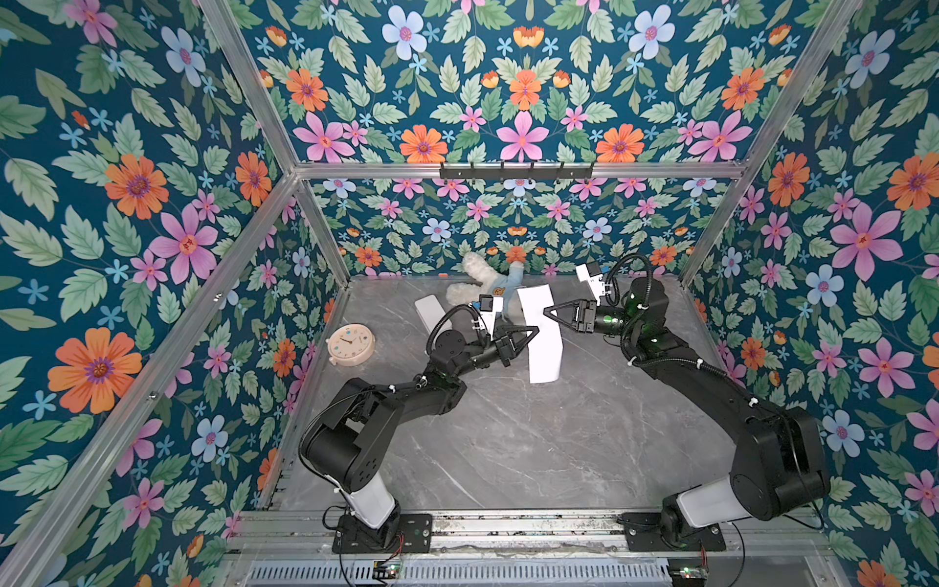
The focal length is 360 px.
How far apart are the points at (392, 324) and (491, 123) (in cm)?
63.1
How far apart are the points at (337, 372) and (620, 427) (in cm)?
77.3
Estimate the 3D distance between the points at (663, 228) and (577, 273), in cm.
55.4
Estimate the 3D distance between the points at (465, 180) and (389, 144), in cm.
21.3
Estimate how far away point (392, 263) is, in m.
1.215
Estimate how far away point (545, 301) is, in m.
0.758
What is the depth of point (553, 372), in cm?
77.4
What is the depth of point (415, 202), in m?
1.038
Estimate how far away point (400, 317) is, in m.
1.123
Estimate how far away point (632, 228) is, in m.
1.120
